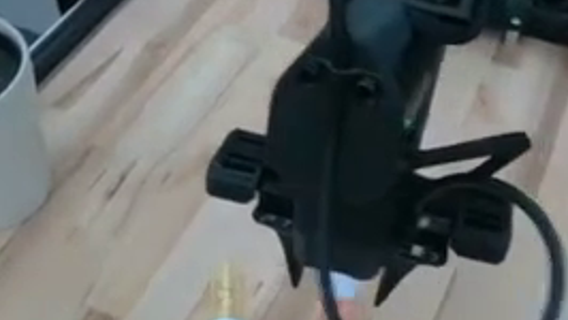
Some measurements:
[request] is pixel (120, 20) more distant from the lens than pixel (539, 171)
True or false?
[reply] True
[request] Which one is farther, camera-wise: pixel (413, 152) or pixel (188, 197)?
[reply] pixel (188, 197)
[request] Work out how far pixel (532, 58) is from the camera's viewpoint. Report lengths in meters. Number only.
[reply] 0.737
